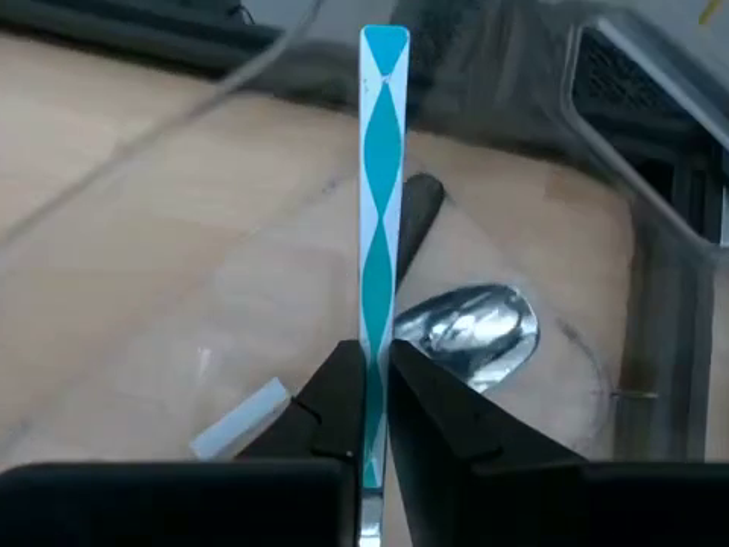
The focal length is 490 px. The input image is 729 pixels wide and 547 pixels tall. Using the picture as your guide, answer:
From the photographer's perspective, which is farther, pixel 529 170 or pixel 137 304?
pixel 529 170

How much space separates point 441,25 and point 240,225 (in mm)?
122

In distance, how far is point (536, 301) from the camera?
20.7 cm

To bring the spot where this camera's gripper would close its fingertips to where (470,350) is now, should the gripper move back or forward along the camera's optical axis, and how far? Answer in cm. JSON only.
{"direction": "forward", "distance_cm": 6.6}

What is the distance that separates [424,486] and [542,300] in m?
0.15

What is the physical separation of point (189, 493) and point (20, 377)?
193 millimetres

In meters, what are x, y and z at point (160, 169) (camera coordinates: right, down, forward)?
(-0.088, -0.045, 0.202)

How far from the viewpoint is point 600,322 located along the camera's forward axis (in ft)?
0.68

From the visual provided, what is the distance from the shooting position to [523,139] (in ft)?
0.70

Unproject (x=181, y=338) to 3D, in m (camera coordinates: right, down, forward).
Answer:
(-0.073, 0.026, 0.188)

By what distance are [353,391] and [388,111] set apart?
0.05 m

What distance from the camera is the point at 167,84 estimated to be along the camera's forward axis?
20.8cm

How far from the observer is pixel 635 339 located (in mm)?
205

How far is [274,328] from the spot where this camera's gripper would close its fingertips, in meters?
0.09

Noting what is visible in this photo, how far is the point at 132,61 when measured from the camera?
0.21 m

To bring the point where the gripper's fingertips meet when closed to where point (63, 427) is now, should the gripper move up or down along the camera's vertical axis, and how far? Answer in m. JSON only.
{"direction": "down", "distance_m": 0.040}

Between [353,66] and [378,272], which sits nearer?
[378,272]

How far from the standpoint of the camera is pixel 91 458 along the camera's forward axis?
17.6cm

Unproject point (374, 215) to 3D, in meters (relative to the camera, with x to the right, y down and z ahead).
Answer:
(0.001, -0.010, 0.084)

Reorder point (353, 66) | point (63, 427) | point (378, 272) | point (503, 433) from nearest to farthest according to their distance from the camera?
point (503, 433) < point (378, 272) < point (63, 427) < point (353, 66)

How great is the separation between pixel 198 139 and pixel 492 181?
128mm

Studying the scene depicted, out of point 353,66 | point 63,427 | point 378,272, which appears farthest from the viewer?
point 353,66

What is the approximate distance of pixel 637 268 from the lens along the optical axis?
212mm

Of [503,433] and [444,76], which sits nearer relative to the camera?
[503,433]

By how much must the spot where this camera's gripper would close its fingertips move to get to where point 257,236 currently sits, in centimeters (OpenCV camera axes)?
(-4.6, -3.4, 8.9)

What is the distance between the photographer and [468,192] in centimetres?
21.2

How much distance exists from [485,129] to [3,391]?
0.22 m
